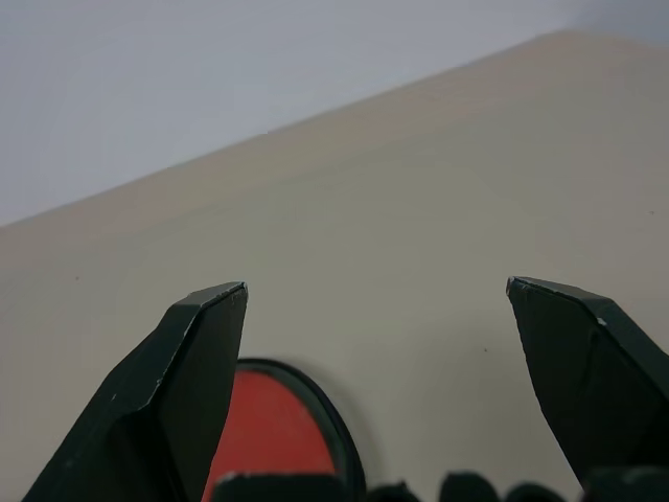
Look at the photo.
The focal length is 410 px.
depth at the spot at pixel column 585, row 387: 3 in
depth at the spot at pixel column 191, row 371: 3 in
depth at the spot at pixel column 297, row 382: 8 in
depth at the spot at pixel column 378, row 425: 8 in
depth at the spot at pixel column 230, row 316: 4 in
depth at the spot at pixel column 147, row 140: 23 in
